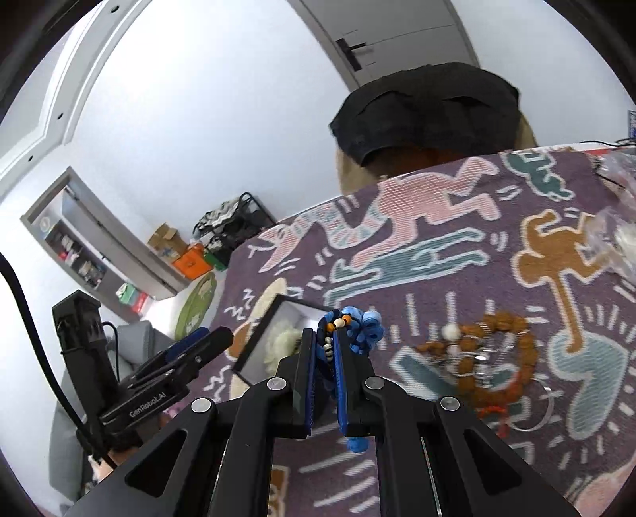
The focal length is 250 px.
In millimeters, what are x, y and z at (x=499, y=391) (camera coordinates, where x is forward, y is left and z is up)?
(156, -156, -104)

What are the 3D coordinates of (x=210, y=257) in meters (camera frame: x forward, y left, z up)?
(2.198, 1.083, 0.155)

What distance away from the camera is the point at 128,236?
202.7 cm

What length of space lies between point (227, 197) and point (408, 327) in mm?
1970

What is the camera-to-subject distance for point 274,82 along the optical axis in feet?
3.828

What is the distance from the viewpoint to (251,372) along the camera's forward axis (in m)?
0.279

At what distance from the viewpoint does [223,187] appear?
70.84 inches

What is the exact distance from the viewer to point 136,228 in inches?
82.54

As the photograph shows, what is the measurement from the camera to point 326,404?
0.242m

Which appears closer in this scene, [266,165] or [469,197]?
[469,197]

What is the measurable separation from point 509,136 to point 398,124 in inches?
10.02

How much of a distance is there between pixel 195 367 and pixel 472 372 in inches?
9.03

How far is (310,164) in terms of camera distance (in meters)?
1.630

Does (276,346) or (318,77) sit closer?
(276,346)

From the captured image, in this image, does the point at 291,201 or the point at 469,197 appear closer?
the point at 469,197

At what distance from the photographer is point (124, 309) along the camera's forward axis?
268.1cm

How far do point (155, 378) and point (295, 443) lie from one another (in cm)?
17.6
